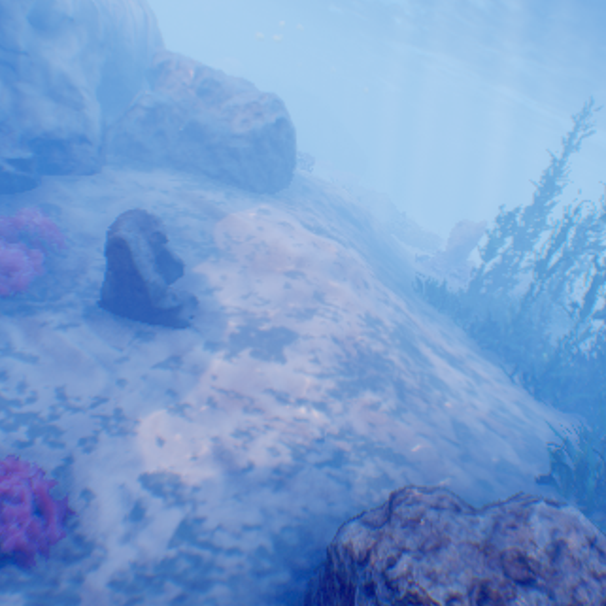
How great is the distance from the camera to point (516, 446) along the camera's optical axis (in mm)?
10113

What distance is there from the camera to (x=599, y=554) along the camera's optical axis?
5.64 m

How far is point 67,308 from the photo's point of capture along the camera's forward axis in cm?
1077

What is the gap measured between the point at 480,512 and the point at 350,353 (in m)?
5.30

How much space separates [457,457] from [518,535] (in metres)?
3.65

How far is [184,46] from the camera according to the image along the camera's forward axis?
189 ft

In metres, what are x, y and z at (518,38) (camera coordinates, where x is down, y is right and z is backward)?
(-14.41, 11.75, -30.32)

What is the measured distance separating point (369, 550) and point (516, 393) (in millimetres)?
8543

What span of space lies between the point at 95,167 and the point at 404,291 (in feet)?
28.5

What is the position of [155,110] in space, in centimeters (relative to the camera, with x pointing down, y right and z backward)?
(-539, -402, -1645)

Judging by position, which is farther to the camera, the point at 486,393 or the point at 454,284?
the point at 454,284

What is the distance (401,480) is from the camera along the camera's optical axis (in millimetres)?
8386

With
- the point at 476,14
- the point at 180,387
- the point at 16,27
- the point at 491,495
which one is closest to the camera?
the point at 491,495

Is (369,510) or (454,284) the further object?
(454,284)

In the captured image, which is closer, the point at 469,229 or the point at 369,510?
the point at 369,510

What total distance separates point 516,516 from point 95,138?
1302cm

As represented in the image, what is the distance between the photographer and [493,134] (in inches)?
2712

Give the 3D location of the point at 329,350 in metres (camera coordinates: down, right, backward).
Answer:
(0.75, 0.51, -10.78)

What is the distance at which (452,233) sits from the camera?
1053 inches

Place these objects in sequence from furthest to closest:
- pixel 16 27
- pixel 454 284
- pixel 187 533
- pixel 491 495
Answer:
pixel 454 284 → pixel 16 27 → pixel 491 495 → pixel 187 533

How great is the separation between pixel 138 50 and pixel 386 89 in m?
61.3

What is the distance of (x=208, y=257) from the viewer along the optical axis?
42.1 ft

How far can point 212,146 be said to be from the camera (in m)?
16.6
